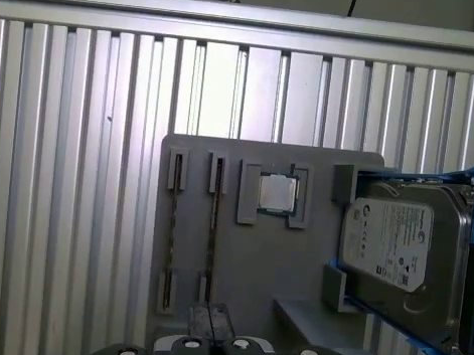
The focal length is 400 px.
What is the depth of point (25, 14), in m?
0.359
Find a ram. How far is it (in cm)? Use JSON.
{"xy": [211, 235], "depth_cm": 36.1}
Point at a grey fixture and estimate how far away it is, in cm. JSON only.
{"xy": [269, 268], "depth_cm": 36.8}
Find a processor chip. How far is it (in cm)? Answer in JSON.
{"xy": [277, 191], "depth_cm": 35.7}
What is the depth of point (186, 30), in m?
0.363
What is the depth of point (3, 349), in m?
0.370
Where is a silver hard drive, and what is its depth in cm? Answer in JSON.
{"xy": [405, 246], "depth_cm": 27.0}
